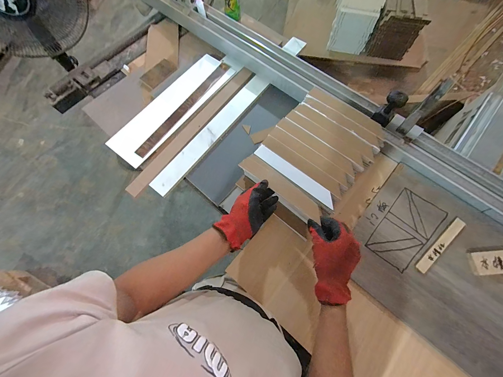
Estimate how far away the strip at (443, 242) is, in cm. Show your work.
Edges: (461, 220), (418, 271)
Actual size: about 16.5 cm
Apparent size = sqrt((461 - 418)^2 + (271 - 220)^2) = 67 px
Focal length: about 220 px
Depth = focal length * actual size / apparent size = 220 * 16.5 / 67 = 54.2 cm
